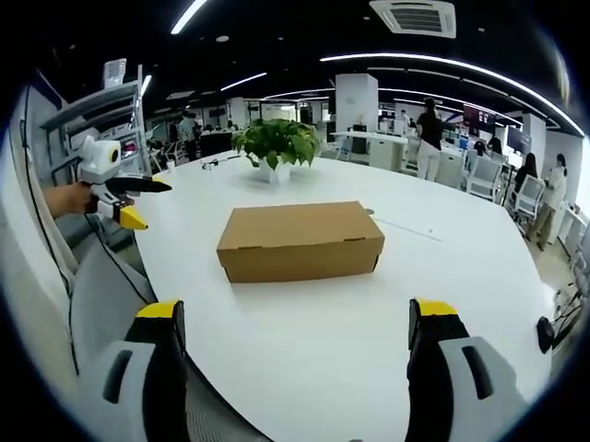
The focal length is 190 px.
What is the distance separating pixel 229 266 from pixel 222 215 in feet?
1.055

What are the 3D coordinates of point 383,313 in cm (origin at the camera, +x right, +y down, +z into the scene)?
(14.8, 16.4, 27.9)

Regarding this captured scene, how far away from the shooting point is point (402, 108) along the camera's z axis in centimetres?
509.1

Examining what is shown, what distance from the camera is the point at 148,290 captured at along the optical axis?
0.324m

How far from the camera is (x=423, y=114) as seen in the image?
1.912 m

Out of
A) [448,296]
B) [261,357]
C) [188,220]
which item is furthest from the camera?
[188,220]

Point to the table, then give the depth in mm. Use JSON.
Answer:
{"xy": [442, 277], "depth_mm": 320}

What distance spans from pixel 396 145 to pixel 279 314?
10.892ft

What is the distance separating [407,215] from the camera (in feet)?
1.846

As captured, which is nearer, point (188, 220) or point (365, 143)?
point (188, 220)

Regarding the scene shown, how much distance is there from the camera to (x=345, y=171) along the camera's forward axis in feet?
3.266

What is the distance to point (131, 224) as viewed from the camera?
0.205m

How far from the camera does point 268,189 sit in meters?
0.798

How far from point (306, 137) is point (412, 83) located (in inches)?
244.97

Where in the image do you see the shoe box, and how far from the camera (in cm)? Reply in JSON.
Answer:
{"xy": [300, 241], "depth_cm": 31.9}

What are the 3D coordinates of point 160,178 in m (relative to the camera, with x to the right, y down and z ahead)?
(-1.050, -0.308, 1.225)

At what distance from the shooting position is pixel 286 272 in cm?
34.6

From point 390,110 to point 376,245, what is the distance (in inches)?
274.07

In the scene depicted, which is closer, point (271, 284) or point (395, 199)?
point (271, 284)
